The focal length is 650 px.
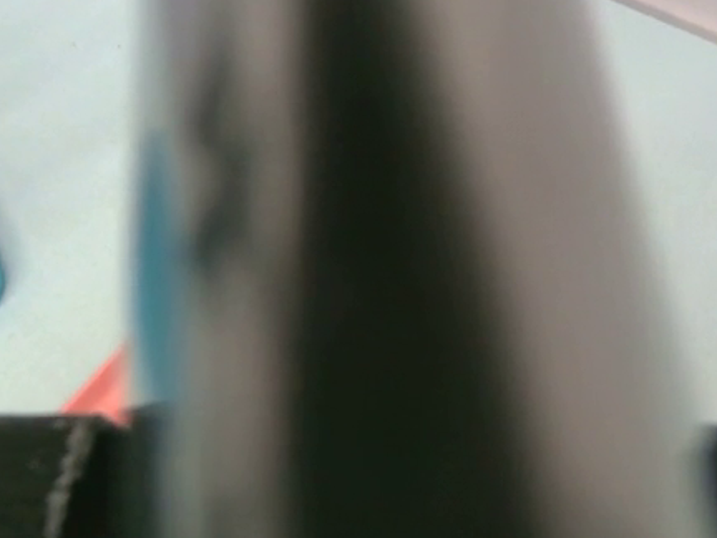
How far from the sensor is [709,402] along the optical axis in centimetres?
29.0

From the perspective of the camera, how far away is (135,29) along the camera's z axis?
43.3cm

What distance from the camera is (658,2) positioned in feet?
1.447

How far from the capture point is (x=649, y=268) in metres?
0.329

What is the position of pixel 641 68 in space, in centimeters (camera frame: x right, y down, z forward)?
(18.3, -12.9, 40.3)

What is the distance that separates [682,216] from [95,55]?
37.2cm

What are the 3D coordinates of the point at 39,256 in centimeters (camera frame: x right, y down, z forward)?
(-16.5, -0.7, 34.2)

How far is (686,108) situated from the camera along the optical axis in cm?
38.4

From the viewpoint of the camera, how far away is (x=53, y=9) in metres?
0.445

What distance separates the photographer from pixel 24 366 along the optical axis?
0.312 meters

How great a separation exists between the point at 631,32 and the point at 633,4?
4.1 centimetres

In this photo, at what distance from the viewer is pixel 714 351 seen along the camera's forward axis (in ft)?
0.992

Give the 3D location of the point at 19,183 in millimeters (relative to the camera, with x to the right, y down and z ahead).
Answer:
(-189, -48, 367)

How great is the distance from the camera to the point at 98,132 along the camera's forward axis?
386 millimetres
